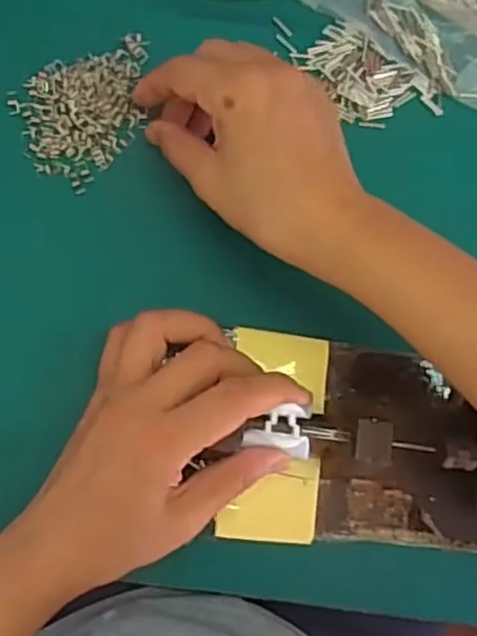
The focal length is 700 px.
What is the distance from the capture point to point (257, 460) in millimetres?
347

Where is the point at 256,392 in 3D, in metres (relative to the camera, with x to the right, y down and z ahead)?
(0.006, 0.033, 0.322)

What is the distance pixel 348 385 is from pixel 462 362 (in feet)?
0.302

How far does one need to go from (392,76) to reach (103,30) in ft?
0.571

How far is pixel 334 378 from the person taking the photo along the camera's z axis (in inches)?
15.49

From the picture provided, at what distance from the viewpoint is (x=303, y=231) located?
12.78 inches

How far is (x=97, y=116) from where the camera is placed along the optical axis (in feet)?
1.272

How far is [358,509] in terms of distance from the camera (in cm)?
38.7

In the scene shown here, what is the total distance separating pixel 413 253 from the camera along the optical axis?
0.323 m

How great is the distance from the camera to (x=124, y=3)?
0.419 metres

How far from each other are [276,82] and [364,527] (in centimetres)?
23.0

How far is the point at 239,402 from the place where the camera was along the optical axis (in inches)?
12.50

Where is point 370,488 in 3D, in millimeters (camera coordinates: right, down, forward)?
(66, 89, 387)

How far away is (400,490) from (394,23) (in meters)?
0.269

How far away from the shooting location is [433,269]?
32.1 cm

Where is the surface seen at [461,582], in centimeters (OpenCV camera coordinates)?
(11.4, 14.0, 39.6)

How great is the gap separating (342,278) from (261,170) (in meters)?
0.061
